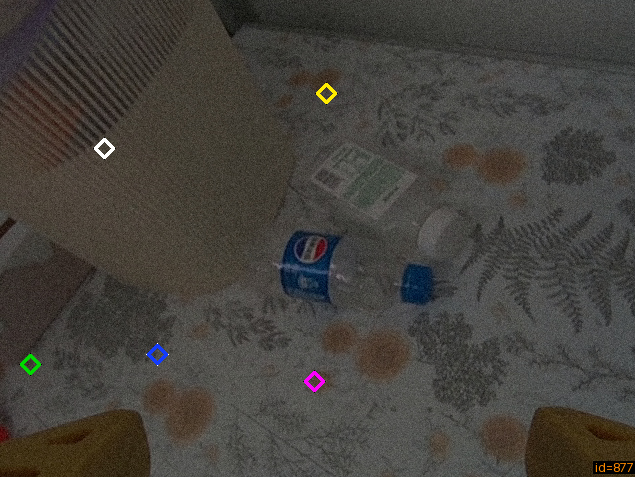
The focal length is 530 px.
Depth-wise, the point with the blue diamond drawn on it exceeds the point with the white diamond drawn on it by 12.9 cm.
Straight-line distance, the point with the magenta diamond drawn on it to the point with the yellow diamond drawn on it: 34.7 cm.
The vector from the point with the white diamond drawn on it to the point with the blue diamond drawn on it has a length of 21.4 cm.
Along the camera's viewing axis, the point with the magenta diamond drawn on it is 41.8 cm out.
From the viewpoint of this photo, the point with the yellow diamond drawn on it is 62.1 cm away.
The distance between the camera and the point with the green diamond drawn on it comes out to 56.8 cm.
